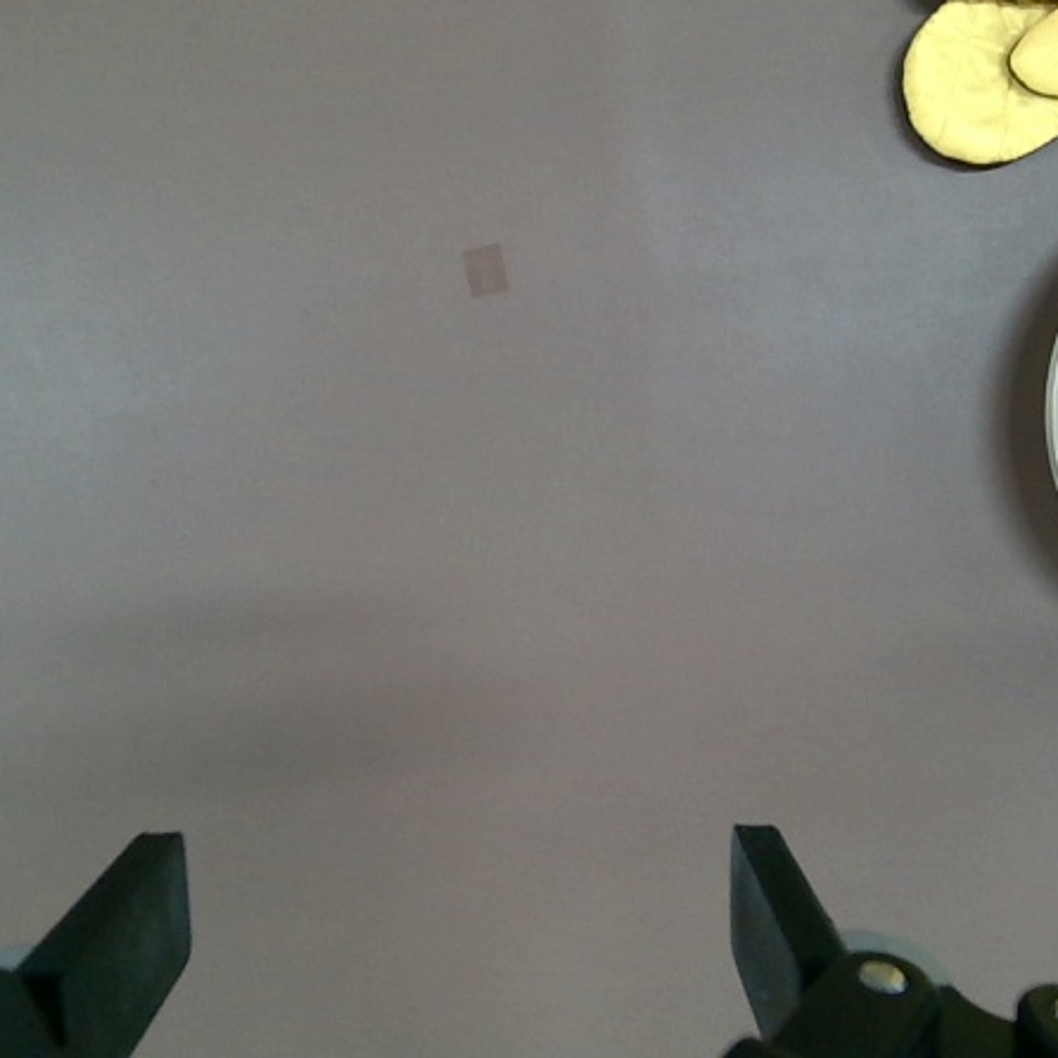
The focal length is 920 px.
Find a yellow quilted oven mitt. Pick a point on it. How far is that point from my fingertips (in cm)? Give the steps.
Where the fingertips would meet: pixel (464, 846), depth: about 16.4 cm
Yellow quilted oven mitt: pixel (976, 115), depth: about 53.6 cm
Forward = object depth - fingertip depth = 53.6 - 16.4 = 37.2 cm
Right of the fingertips: about 27.7 cm
Down from the fingertips: about -28.8 cm
Distance = sqrt(forward^2 + right^2 + down^2) = sqrt(37.2^2 + 27.7^2 + (-28.8)^2) = 54.6 cm
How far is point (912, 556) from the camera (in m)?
0.575
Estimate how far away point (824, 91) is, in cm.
55.3
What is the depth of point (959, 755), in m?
0.584
